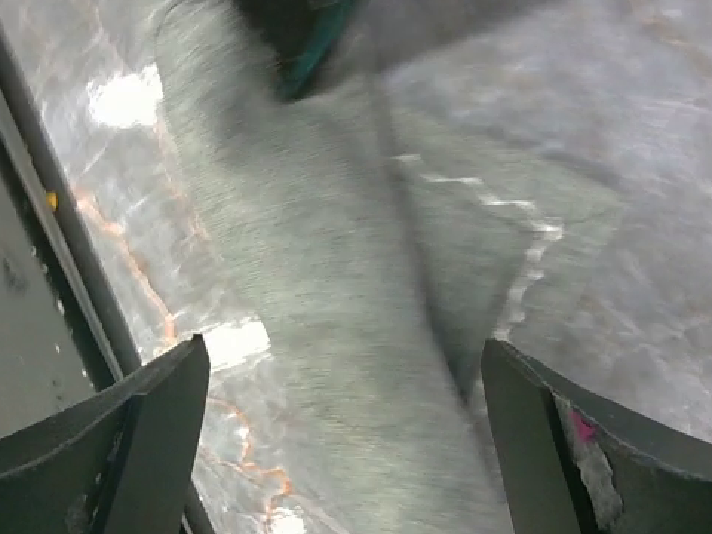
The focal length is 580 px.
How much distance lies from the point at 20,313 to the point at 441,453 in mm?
182

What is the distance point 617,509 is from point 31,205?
235 millimetres

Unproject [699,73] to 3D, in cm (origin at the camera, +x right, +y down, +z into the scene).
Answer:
(11.8, -6.6, 19.9)

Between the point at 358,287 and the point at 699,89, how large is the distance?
0.136 m

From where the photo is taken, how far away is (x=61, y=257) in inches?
9.28

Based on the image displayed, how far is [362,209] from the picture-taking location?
19.0 cm

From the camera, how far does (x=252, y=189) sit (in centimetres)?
19.3

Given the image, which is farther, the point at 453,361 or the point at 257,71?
the point at 453,361

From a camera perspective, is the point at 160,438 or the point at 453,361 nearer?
the point at 160,438

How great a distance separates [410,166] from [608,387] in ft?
0.380

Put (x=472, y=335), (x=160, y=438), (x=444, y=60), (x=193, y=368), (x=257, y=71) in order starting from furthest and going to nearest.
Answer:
1. (x=472, y=335)
2. (x=444, y=60)
3. (x=257, y=71)
4. (x=193, y=368)
5. (x=160, y=438)

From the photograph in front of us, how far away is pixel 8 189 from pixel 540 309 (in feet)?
0.709

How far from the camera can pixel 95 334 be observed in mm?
242

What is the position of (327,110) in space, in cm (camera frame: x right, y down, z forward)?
(-1.0, -5.2, 19.3)

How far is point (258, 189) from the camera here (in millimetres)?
192

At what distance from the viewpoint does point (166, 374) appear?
0.118 metres

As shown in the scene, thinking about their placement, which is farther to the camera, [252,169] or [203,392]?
[252,169]

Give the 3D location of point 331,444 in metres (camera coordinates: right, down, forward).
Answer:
(-0.008, 0.061, 0.200)

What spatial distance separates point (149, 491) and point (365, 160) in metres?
0.127

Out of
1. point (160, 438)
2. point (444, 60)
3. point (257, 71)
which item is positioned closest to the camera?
point (160, 438)

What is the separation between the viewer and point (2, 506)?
0.200 feet

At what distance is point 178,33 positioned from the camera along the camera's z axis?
187 millimetres

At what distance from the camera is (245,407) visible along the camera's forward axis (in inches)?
9.50
